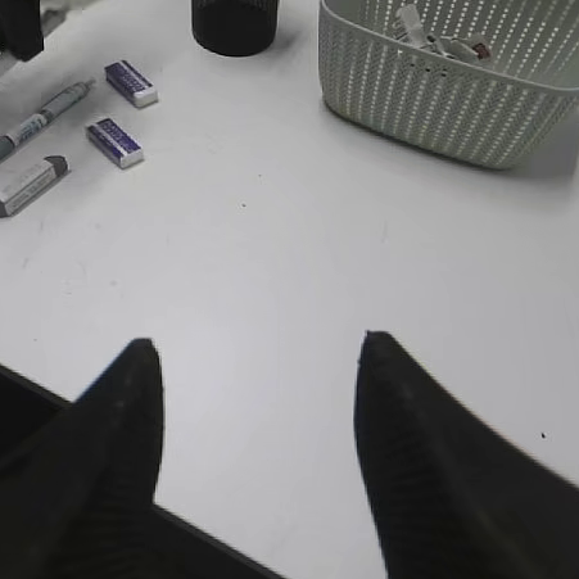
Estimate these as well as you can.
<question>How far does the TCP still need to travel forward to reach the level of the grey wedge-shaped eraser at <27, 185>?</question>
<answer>Approximately 31.3 centimeters.</answer>
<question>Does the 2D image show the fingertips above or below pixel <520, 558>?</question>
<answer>In the 2D image, the fingertips are above pixel <520, 558>.</answer>
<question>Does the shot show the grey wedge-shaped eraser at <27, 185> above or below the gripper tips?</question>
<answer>In the shot, the grey wedge-shaped eraser at <27, 185> is above the gripper tips.</answer>
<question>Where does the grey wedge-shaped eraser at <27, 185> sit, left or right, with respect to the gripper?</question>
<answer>Confirmed: left.</answer>
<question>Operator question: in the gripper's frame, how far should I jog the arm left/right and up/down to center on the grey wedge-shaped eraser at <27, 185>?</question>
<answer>It's 15.5 centimeters to the left and 6.1 centimeters down in the gripper's frame.</answer>
